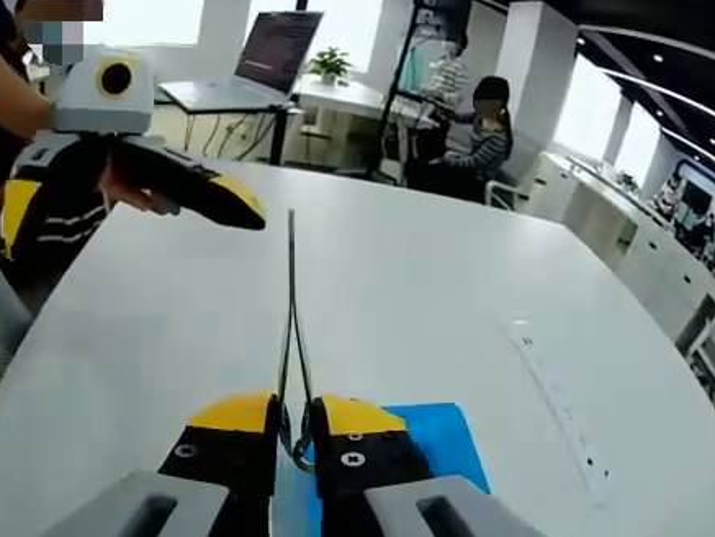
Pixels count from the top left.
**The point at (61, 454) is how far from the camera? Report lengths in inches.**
6.1

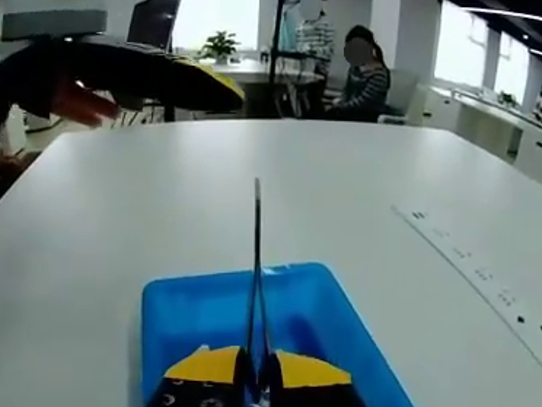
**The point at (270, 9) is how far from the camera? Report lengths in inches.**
149.2

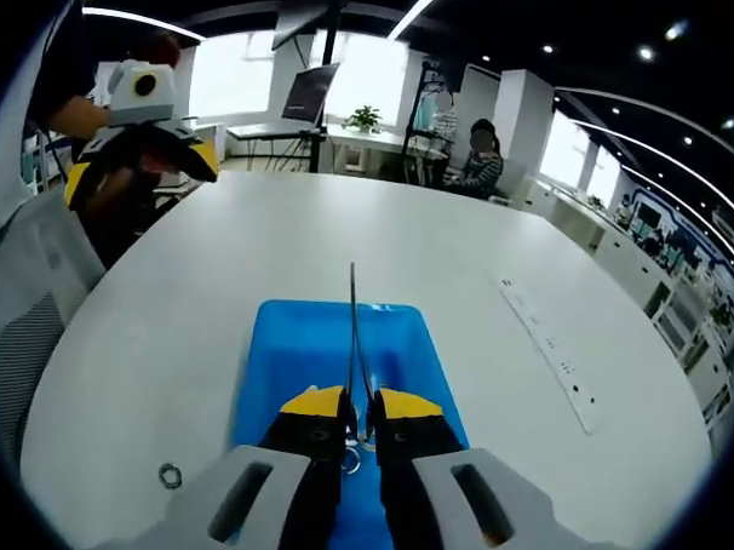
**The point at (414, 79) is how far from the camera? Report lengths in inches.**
131.4

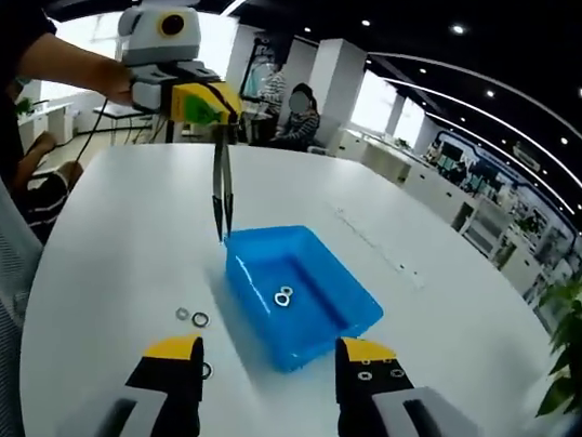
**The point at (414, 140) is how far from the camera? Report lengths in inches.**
214.9

